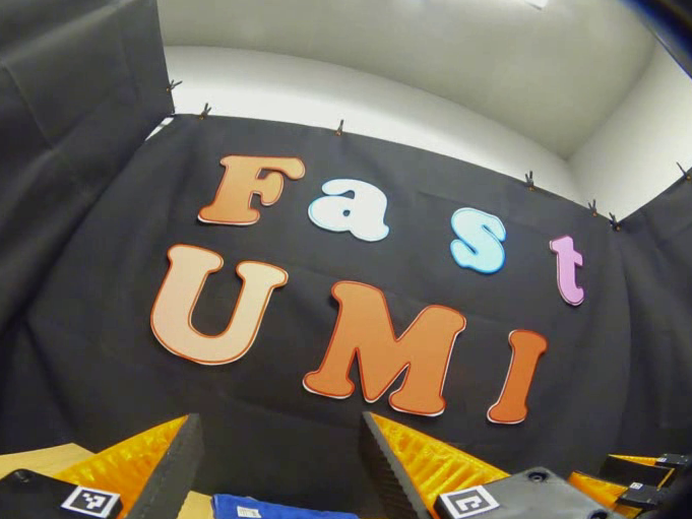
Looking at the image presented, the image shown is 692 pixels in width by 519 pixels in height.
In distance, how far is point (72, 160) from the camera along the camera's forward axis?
64.1cm

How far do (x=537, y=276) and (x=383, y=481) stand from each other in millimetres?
1084

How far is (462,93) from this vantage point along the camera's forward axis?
6.785 feet

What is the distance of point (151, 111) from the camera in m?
1.081

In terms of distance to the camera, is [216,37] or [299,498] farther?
[216,37]

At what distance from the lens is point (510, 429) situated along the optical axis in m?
0.657

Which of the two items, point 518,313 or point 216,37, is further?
point 216,37

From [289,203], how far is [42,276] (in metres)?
0.772

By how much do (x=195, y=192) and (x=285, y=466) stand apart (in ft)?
3.106

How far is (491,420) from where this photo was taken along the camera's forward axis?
0.672m

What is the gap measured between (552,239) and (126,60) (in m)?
1.767

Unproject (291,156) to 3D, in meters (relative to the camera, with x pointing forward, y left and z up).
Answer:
(1.171, 0.194, 0.447)

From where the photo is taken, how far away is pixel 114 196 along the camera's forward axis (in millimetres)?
822

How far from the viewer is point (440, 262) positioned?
941 mm

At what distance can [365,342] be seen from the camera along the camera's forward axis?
0.732m

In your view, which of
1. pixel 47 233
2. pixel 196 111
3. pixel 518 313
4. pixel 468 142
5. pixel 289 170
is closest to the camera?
pixel 47 233

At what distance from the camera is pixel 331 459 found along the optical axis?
1.981ft

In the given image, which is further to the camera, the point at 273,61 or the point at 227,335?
the point at 273,61

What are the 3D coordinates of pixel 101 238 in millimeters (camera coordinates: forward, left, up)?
(718, 675, 81)

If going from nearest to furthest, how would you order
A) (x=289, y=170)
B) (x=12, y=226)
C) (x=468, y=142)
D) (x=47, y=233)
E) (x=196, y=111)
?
(x=12, y=226)
(x=47, y=233)
(x=289, y=170)
(x=196, y=111)
(x=468, y=142)

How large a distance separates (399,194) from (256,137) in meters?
0.653

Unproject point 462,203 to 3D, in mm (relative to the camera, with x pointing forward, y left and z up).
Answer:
(1146, -442, 236)

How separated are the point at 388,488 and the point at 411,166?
4.265 feet
